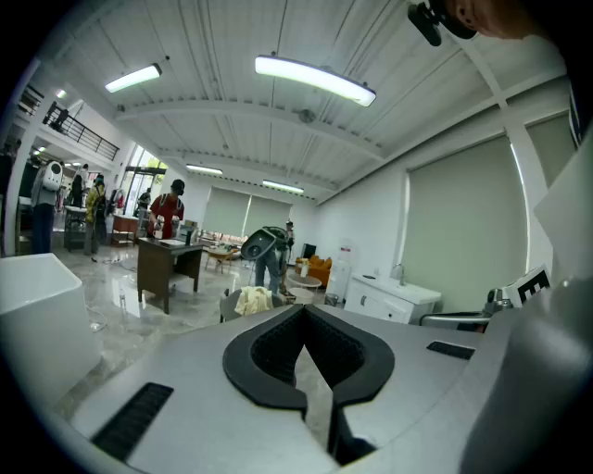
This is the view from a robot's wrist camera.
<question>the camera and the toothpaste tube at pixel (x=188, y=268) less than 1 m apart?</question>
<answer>Not found</answer>
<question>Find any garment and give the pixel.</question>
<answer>(x=252, y=299)</answer>
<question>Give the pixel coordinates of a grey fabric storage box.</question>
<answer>Not found</answer>
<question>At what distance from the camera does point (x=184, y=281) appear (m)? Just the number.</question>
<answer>1.87</answer>
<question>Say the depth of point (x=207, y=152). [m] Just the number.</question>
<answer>2.90</answer>
